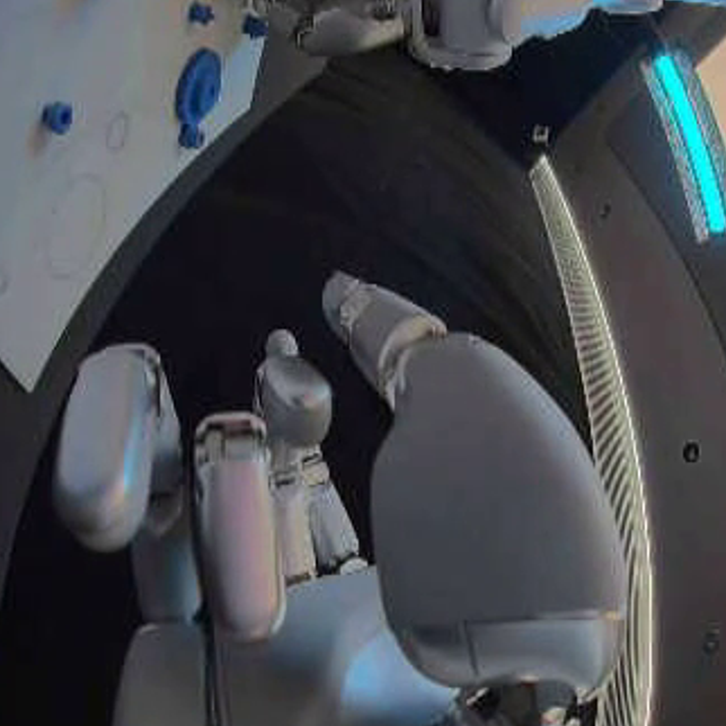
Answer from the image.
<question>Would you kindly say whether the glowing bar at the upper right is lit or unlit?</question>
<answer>It is lit</answer>
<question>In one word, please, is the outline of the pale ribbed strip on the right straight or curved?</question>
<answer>Curved</answer>
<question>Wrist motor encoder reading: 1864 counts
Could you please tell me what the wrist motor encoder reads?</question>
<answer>1864 counts</answer>
<question>is the pale ribbed strip @ (x=594, y=415) closer than 2 meters to the camera
True or false?</question>
<answer>true</answer>
<question>depth from camera for the surface at (x=585, y=253)
Give it in metres. Use a full sentence.</question>
<answer>The camera is separated from the surface at (x=585, y=253) by 1.55 meters.</answer>
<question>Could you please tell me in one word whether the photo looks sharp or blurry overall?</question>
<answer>Blurry</answer>
